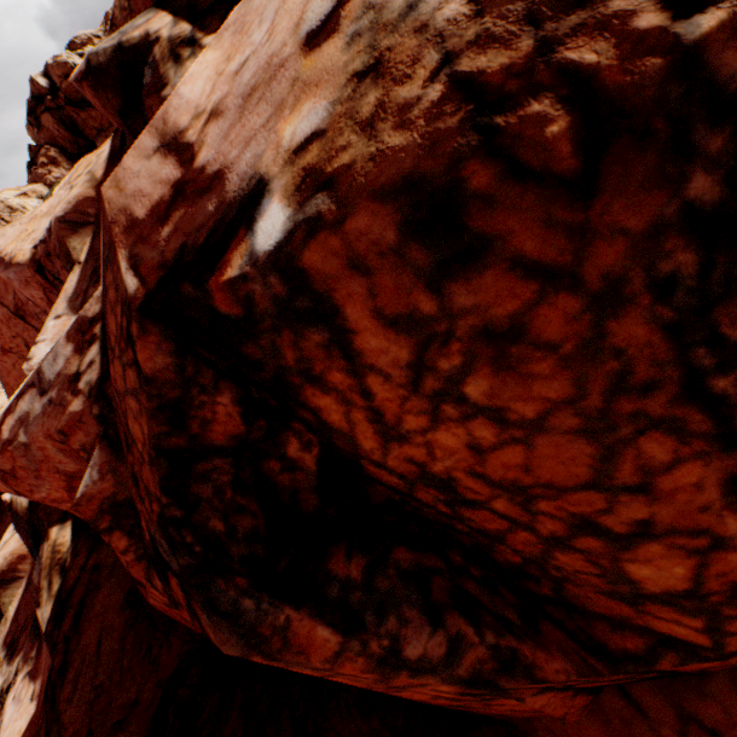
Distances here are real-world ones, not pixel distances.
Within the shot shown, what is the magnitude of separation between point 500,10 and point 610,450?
8.80 feet

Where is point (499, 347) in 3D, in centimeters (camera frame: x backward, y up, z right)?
(-245, 13, 83)

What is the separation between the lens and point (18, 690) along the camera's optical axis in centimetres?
1309

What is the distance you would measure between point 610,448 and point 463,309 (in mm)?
1342

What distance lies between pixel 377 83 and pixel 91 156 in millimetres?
21342

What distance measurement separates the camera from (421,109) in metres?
2.26

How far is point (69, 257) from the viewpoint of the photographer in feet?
48.3

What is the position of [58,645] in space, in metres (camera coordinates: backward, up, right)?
(-11.04, -8.01, -8.93)

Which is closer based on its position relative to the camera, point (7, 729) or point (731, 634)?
point (731, 634)

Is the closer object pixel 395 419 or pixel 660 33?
pixel 660 33

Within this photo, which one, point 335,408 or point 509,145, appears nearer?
point 509,145

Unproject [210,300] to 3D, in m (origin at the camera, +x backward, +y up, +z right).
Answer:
(-3.09, 0.54, -1.26)

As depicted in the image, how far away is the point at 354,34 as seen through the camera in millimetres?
2821

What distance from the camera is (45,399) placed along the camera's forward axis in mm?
6711

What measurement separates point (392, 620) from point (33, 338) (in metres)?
27.4

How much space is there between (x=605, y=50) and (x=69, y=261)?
59.8ft

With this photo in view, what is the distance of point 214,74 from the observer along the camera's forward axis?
3.96 m

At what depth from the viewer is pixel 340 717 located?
6.73 metres

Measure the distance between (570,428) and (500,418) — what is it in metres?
0.45

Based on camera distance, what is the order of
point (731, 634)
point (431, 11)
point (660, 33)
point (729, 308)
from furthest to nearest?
point (731, 634), point (431, 11), point (729, 308), point (660, 33)

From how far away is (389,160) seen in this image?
2.28 metres

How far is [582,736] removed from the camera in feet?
15.8

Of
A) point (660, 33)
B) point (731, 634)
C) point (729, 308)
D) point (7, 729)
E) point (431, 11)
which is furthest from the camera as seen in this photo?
point (7, 729)
